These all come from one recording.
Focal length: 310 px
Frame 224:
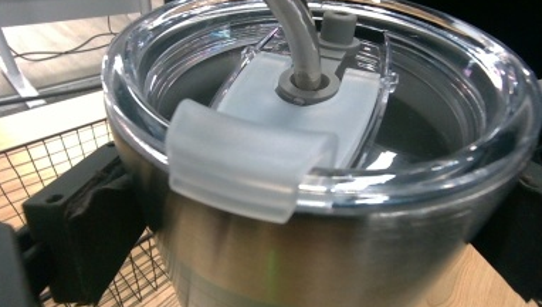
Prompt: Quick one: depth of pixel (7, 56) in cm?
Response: 149.1 cm

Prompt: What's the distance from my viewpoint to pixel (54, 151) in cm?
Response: 36.2 cm

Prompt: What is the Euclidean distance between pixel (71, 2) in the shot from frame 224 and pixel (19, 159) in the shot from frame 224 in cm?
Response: 166.8 cm

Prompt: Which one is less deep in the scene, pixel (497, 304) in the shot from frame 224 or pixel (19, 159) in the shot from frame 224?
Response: pixel (497, 304) in the shot from frame 224

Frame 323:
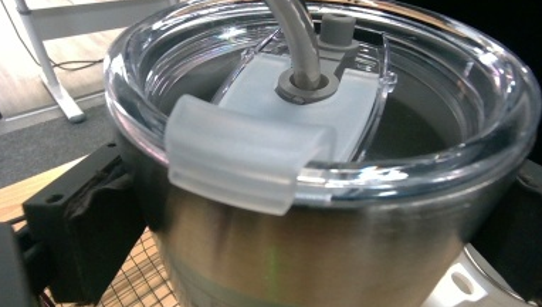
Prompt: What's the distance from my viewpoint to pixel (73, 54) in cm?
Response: 194.8 cm

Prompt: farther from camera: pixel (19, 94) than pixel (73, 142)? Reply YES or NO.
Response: YES

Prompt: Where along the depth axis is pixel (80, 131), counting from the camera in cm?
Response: 141.3 cm

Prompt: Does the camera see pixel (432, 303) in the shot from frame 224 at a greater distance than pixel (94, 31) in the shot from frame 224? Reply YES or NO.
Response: NO

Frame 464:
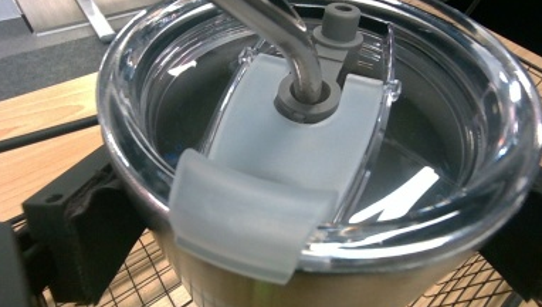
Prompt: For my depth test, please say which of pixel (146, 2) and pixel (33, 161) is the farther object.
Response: pixel (146, 2)

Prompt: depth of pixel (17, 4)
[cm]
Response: 140.6 cm

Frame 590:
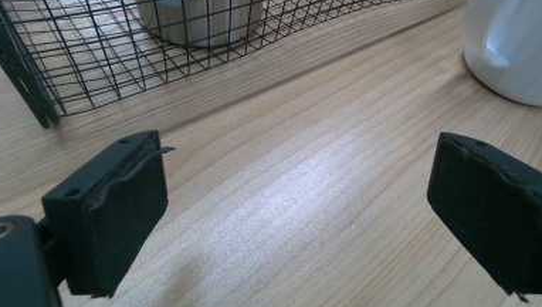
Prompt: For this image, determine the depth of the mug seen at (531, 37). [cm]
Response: 18.0 cm

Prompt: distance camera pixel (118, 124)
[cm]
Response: 16.4 cm

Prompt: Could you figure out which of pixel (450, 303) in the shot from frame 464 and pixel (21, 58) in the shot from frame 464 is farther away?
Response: pixel (21, 58) in the shot from frame 464

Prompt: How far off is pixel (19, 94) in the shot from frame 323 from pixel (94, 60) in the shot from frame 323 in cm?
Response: 48.5 cm

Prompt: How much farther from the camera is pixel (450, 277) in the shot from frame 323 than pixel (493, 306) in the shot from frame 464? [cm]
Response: 12.4 cm

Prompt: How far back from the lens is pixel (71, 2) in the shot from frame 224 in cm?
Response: 160.3 cm

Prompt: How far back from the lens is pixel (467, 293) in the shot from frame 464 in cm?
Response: 20.2 cm

